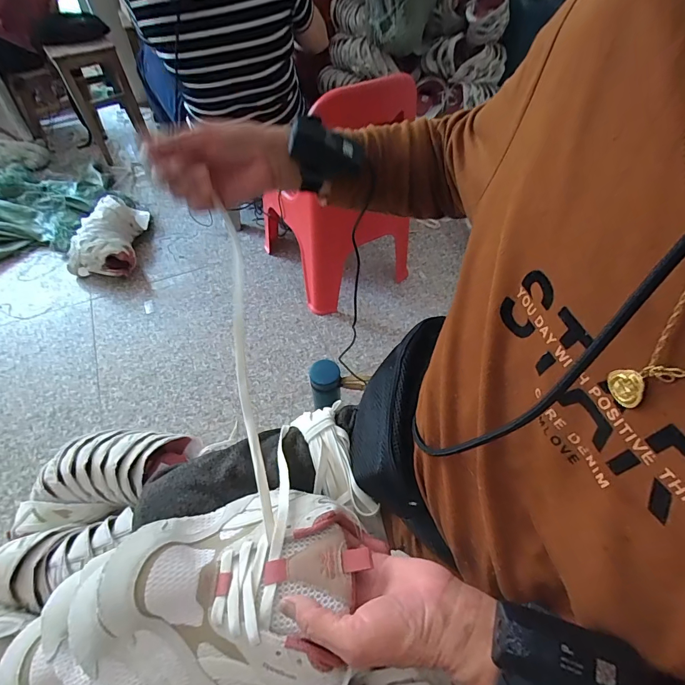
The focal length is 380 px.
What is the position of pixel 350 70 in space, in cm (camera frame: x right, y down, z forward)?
(3.2, -113.0, 159.8)

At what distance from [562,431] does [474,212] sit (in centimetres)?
18.0

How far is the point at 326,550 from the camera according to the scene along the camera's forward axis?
311mm

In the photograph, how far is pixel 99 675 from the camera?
301 millimetres

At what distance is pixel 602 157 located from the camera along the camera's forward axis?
19.4 cm

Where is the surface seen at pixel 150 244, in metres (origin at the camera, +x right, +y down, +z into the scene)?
(-0.664, -0.339, 1.334)

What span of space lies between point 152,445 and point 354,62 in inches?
63.97

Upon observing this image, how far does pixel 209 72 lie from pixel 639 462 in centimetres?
113.0

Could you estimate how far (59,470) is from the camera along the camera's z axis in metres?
0.739

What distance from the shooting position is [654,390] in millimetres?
180

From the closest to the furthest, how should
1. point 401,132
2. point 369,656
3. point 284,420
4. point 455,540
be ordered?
point 369,656
point 455,540
point 401,132
point 284,420

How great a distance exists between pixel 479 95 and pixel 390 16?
433 millimetres

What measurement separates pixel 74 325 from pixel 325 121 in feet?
3.028

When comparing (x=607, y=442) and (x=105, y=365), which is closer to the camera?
(x=607, y=442)

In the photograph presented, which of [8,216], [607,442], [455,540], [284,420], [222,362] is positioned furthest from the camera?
[8,216]

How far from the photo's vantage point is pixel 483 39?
1.456 metres

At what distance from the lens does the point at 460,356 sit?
0.297 metres

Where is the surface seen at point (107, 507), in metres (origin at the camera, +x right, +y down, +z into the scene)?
(-0.464, 0.326, 0.762)

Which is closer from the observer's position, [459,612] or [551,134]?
[551,134]

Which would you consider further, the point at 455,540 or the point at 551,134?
the point at 455,540

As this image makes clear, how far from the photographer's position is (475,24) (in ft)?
4.472

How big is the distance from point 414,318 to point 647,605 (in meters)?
0.985

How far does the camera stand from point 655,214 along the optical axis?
0.172 meters
